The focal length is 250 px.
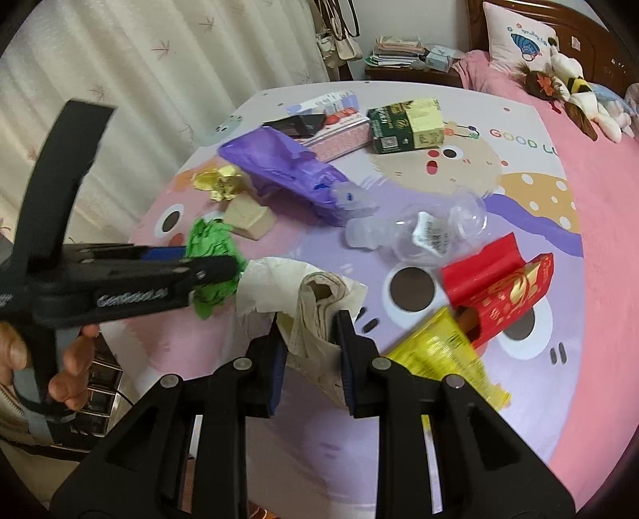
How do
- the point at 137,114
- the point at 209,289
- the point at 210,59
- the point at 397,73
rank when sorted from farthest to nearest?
1. the point at 397,73
2. the point at 210,59
3. the point at 137,114
4. the point at 209,289

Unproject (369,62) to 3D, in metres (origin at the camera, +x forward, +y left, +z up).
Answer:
(0.880, -0.265, 0.879)

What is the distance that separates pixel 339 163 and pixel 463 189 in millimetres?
153

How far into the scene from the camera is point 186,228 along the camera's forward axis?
0.321m

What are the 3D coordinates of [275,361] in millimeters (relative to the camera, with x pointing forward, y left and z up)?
(83, 14, -42)

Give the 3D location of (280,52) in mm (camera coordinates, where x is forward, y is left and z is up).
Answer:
(640, 113, 684)

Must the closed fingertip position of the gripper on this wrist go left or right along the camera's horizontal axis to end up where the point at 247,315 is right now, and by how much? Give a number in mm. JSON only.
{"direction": "left", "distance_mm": 34}

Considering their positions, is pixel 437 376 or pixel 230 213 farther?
pixel 230 213

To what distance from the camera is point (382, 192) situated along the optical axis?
0.249 m

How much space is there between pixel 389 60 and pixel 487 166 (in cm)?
98.5

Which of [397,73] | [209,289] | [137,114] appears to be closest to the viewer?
[209,289]

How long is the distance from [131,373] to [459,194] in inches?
17.81

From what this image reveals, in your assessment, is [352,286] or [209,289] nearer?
[352,286]

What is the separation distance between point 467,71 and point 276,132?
1.046m

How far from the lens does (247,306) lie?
0.115 m

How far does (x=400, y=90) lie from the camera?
1.186 feet

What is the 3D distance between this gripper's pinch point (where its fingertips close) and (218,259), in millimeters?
77

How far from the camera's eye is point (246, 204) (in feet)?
0.867

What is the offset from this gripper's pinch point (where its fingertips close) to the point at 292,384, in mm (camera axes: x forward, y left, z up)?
(47, 18, -73)

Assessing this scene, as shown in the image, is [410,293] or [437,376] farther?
[410,293]

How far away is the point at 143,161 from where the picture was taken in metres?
0.422

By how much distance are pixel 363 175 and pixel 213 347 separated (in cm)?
24.8

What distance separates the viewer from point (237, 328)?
0.216 metres

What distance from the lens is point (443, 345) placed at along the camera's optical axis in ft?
0.436

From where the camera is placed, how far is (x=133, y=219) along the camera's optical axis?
1.366 feet

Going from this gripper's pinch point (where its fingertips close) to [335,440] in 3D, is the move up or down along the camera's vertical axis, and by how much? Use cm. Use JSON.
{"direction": "down", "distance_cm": 10.9}

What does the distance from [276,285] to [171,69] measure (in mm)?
588
